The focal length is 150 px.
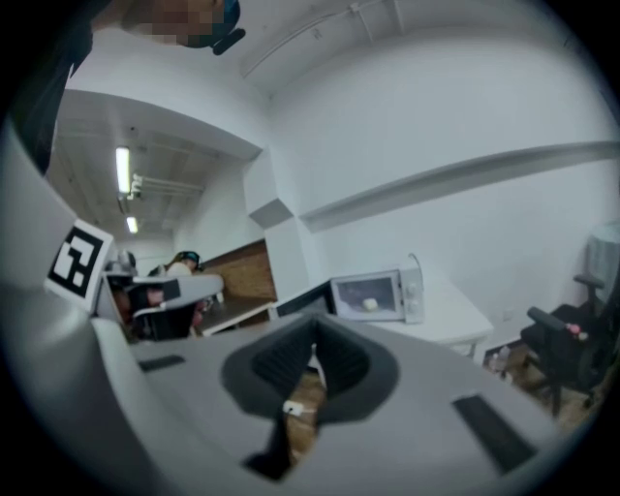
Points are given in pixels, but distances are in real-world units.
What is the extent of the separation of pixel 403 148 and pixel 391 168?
0.489 ft

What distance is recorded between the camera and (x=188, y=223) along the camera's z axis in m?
3.103

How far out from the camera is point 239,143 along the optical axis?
988mm

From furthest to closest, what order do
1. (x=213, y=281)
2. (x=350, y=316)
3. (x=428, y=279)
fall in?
(x=428, y=279)
(x=350, y=316)
(x=213, y=281)

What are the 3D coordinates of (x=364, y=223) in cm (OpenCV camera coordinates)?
(39.1, -15.9, 104.3)

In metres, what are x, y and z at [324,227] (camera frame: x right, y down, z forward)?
(0.102, -0.149, 1.231)

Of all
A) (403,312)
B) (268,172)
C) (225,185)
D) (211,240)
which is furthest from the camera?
(211,240)

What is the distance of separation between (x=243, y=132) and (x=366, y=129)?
0.962 m

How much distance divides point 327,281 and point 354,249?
1.623 feet

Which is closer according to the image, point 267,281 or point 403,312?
point 403,312

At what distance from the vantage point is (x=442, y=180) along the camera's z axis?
730mm

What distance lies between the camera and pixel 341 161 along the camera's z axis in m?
0.928

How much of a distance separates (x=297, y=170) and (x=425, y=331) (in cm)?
130.3

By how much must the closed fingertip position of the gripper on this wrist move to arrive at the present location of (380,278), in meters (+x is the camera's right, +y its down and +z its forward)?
(0.304, 0.095, 0.489)

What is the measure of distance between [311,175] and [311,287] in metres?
0.847

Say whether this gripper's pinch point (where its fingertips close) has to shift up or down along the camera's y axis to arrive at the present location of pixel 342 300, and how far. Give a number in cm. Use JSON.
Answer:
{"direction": "down", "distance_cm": 25.1}

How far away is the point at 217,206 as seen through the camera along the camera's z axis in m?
2.064

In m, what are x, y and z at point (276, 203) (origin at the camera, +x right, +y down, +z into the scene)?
(-0.271, -0.311, 1.074)

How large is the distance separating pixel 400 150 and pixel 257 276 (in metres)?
1.876

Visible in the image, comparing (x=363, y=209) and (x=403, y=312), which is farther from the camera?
(x=363, y=209)

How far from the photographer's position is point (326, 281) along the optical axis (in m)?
0.683

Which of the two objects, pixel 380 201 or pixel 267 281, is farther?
pixel 267 281

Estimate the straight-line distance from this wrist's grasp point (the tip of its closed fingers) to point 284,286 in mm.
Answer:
1199

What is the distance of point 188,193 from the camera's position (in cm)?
250.6

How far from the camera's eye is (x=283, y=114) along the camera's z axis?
121.4cm

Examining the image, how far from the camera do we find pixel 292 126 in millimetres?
1154

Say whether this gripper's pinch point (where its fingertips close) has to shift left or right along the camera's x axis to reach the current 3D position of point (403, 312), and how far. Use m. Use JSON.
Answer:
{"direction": "right", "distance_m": 0.389}
